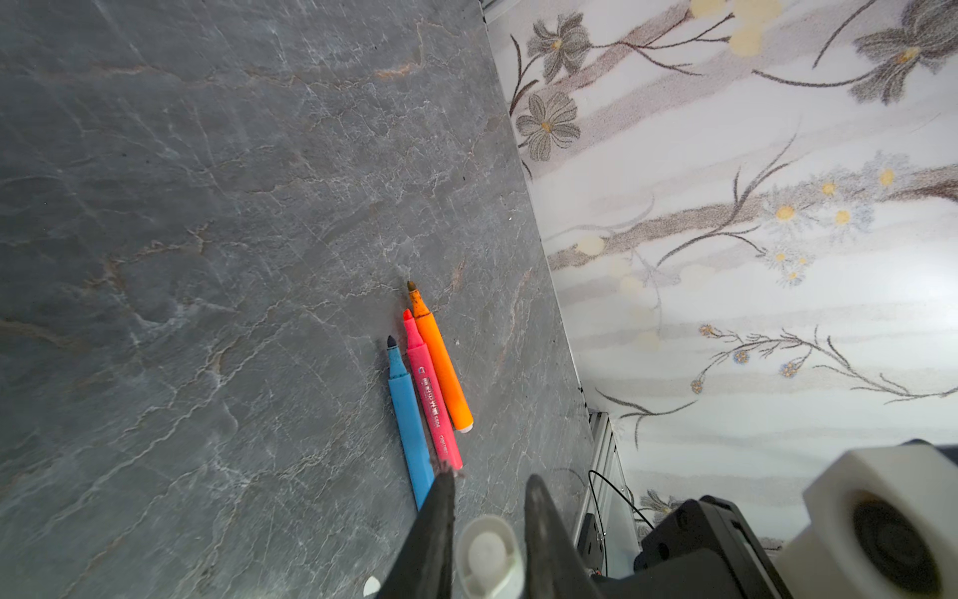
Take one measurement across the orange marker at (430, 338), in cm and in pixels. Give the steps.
Actual span ≈ 12.1 cm
Edge pixels: (409, 281), (466, 431)
Apparent span = √((466 − 409)² + (431 − 281)²) = 160 px
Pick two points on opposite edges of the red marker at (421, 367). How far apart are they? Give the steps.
Actual span ≈ 11.3 cm
Edge pixels: (404, 312), (452, 467)
Apparent span = √((452 − 404)² + (467 − 312)²) = 162 px
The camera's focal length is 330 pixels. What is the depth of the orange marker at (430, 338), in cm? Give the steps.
Distance = focal length × actual span / apparent span = 330 × 12.1 / 160 = 25.0 cm
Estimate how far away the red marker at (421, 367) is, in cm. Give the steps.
Distance = focal length × actual span / apparent span = 330 × 11.3 / 162 = 23.0 cm
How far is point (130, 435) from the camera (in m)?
0.122
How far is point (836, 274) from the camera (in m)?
0.459
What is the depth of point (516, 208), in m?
0.463
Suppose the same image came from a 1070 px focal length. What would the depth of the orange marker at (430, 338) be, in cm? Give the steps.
Distance = focal length × actual span / apparent span = 1070 × 12.1 / 160 = 80.9 cm
